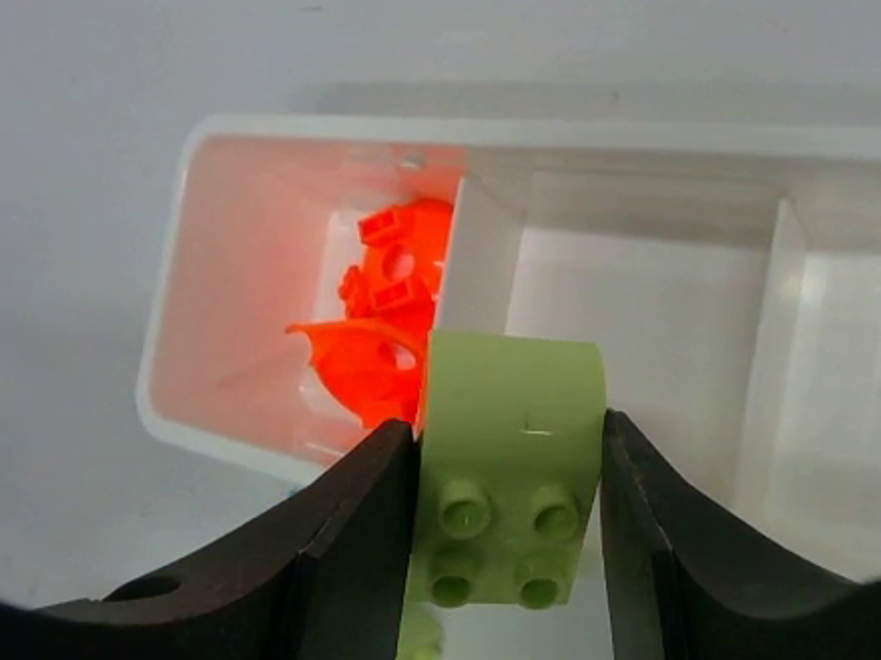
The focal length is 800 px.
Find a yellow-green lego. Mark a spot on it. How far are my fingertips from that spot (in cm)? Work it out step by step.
Where the fingertips would meet: pixel (507, 433), depth ≈ 14.9 cm
Yellow-green lego: pixel (512, 444), depth ≈ 13.3 cm
Forward = object depth - fingertip depth = 13.3 - 14.9 = -1.6 cm
Right of the fingertips ≈ 0.1 cm
Down from the fingertips ≈ 0.0 cm
Total distance = sqrt(forward^2 + right^2 + down^2) = sqrt((-1.6)^2 + 0.1^2 + 0.0^2) = 1.6 cm
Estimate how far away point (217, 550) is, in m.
0.087
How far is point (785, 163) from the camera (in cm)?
16.1
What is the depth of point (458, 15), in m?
0.274
